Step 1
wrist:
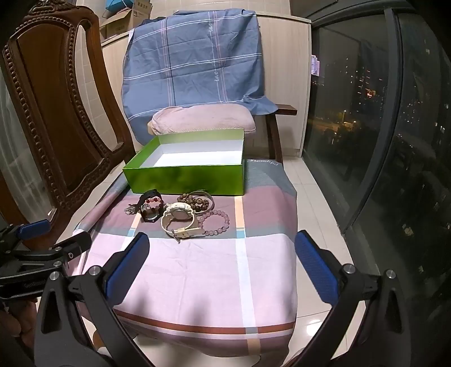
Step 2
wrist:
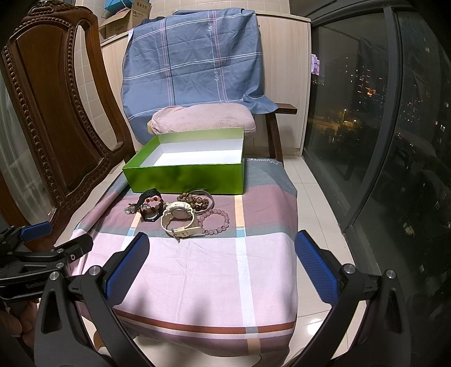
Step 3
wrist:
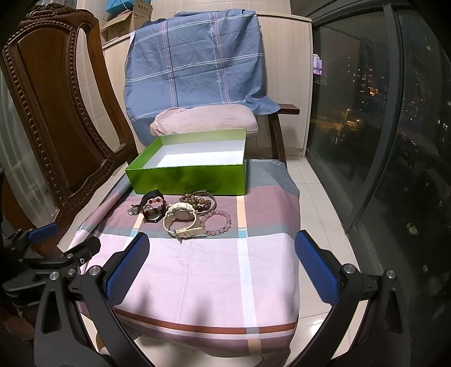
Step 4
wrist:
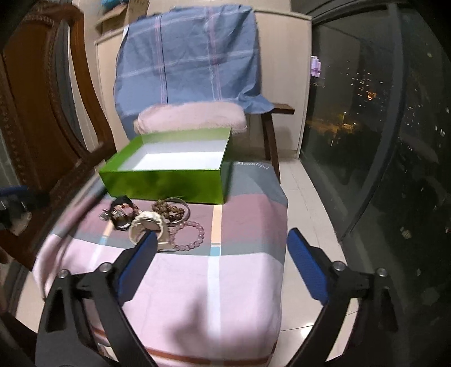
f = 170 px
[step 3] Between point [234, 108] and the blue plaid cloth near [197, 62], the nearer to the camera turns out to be point [234, 108].
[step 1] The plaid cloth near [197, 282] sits 214 mm from the camera.
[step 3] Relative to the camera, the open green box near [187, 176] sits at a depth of 343 mm.
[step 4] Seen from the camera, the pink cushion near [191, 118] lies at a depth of 507 mm.
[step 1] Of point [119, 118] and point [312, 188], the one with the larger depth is point [312, 188].
